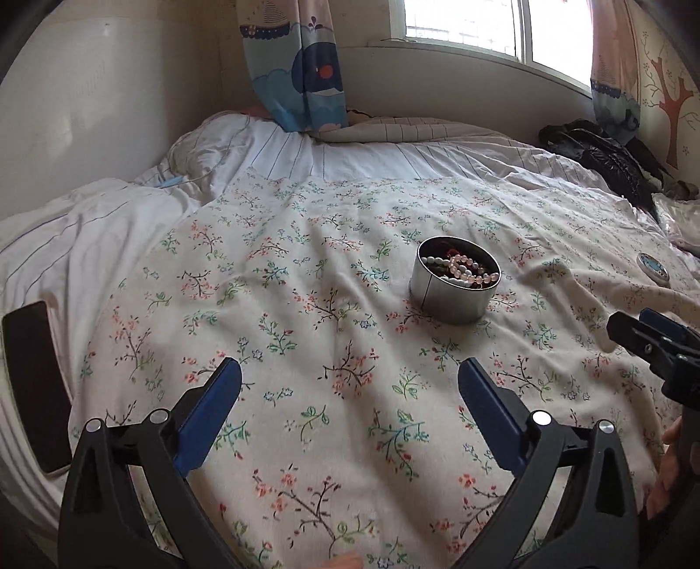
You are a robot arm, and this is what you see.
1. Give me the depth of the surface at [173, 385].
Its depth is about 16.0 cm.
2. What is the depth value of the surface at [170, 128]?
That's 65.2 cm.
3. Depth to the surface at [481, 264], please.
Somewhere near 29.7 cm.
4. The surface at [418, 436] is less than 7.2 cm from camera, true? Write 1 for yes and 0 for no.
0
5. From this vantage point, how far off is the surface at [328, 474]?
It's about 14.9 cm away.
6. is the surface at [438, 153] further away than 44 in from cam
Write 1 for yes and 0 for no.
0
